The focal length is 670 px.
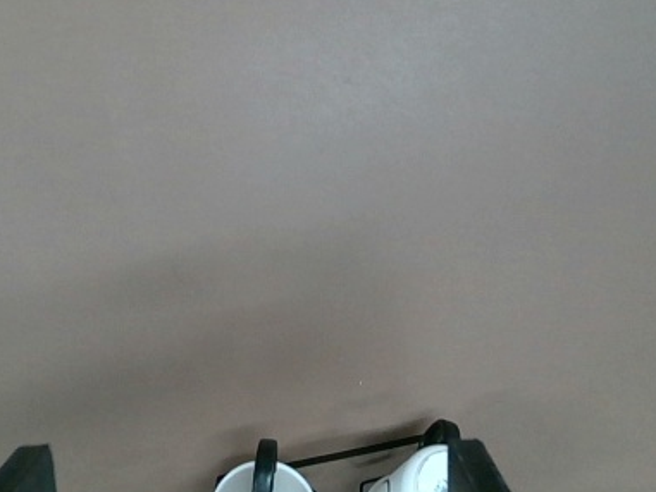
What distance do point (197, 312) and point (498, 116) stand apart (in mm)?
338

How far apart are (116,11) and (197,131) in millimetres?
132

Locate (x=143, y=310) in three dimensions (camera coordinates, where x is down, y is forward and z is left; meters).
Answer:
(0.061, 0.632, 0.176)

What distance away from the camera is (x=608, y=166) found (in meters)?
0.633

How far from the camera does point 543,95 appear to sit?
620 millimetres

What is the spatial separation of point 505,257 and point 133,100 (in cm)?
37.8

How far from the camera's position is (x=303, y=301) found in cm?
63.9

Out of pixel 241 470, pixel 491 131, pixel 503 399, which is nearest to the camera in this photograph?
pixel 241 470

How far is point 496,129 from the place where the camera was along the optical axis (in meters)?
0.623

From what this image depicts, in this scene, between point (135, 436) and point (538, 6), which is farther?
point (135, 436)

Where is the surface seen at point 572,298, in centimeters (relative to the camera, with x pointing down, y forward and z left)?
(5.0, 65.1, -23.3)

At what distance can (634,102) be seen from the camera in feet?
2.051

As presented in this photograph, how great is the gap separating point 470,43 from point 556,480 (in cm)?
43.4

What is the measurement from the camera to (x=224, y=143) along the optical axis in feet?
2.007

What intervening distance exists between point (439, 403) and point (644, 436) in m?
0.206

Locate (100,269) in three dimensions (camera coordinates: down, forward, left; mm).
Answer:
(22, 624, 216)

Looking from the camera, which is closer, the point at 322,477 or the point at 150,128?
the point at 150,128

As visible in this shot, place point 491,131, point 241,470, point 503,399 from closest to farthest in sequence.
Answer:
point 241,470 → point 491,131 → point 503,399

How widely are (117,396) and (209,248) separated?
0.561 feet

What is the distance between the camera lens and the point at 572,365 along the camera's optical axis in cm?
66.1

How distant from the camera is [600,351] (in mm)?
661

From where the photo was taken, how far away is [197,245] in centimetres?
62.5

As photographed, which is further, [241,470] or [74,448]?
[74,448]
